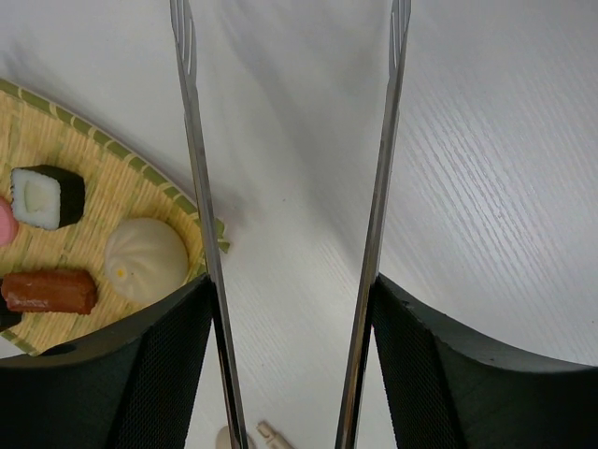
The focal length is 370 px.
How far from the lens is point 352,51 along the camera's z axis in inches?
8.55

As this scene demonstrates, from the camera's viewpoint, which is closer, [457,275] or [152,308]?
[152,308]

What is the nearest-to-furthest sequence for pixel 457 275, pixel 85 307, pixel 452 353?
pixel 452 353
pixel 457 275
pixel 85 307

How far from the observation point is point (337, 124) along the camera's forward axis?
0.23 meters

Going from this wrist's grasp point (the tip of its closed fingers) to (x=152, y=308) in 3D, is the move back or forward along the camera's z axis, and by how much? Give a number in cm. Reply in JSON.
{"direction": "back", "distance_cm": 4.7}

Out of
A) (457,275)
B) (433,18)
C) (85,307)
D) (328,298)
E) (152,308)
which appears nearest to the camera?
(152,308)

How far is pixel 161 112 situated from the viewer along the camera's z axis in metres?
0.25

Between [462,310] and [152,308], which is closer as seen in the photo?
[152,308]

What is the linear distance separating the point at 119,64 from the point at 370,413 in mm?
306

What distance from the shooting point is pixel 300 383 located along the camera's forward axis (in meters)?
0.27

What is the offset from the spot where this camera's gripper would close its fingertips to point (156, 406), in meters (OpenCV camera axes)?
(-0.030, 0.023, -0.062)

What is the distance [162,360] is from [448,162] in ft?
0.63

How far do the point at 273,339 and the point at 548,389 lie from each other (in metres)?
0.24

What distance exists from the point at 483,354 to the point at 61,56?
1.033ft

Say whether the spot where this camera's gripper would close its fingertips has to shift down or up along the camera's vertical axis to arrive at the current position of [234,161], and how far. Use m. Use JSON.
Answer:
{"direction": "up", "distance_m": 0.065}

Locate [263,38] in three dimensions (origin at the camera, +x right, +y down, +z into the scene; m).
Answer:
(-0.022, -0.117, 0.227)

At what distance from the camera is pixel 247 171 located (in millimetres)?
248

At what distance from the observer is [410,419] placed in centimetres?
9.5

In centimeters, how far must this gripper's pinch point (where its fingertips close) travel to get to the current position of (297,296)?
11.3

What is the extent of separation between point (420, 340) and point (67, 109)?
279 millimetres

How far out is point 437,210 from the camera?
0.23m

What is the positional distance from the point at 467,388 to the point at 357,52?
0.20m

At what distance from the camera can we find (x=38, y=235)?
29.1 cm

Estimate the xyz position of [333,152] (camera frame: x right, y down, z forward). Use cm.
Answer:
(2.2, -4.8, 23.2)

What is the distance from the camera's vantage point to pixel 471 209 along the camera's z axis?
0.727 ft

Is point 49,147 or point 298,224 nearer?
point 298,224

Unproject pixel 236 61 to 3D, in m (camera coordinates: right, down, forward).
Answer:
(-0.040, -0.106, 0.233)
